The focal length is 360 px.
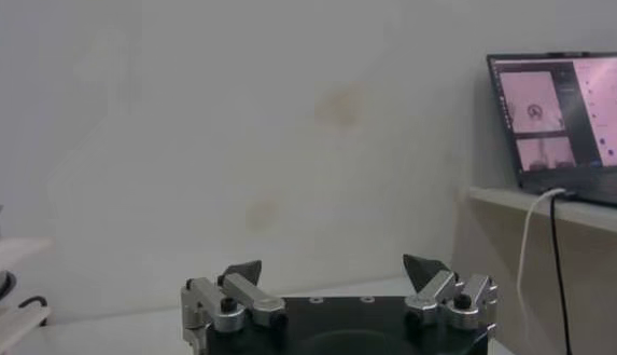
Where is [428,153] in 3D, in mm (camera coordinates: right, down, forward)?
(227, -45, 667)

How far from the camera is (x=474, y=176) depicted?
0.688m

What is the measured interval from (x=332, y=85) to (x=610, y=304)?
69.2cm

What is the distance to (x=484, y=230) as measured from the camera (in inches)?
27.48

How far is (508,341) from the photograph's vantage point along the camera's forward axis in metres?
0.722

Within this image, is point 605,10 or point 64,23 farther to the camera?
point 605,10

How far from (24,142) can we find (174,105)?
23.2cm

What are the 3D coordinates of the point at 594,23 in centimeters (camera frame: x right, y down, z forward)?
(59.1, -31.7, 71.4)

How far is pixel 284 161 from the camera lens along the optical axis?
2.040ft

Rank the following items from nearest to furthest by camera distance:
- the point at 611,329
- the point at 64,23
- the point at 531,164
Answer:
the point at 64,23 < the point at 531,164 < the point at 611,329

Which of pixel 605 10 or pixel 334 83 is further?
pixel 605 10

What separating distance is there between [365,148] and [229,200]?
0.257 meters

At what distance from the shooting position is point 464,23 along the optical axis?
661 mm

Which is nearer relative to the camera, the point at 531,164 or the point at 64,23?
the point at 64,23

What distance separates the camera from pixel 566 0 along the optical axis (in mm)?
698

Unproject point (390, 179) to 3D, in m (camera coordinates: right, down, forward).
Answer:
(0.152, 0.004, 0.658)

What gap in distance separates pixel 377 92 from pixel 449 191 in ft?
0.780

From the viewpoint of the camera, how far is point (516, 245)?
27.83 inches

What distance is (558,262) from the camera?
0.460 metres

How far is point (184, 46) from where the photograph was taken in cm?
58.0

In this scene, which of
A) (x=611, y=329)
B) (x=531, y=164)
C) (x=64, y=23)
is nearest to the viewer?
(x=64, y=23)

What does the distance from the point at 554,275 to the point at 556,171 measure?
0.776 ft

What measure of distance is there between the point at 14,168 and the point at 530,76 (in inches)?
35.19
